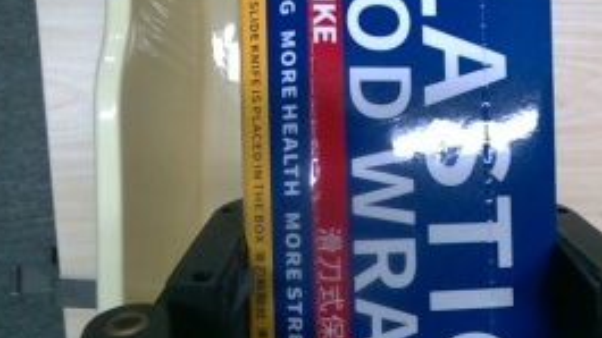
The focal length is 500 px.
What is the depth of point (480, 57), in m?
0.083
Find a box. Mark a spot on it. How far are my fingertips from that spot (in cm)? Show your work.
Where the fingertips would meet: at (383, 234), depth ≈ 11.4 cm
Box: at (398, 123), depth ≈ 8.3 cm
Ahead = object depth - fingertip depth = 8.3 - 11.4 = -3.1 cm
Right of the fingertips ≈ 0.0 cm
Down from the fingertips ≈ -2.1 cm
Distance = √(ahead² + right² + down²) = √((-3.1)² + 0.0² + (-2.1)²) = 3.7 cm
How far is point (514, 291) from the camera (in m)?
0.084
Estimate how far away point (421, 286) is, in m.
0.082
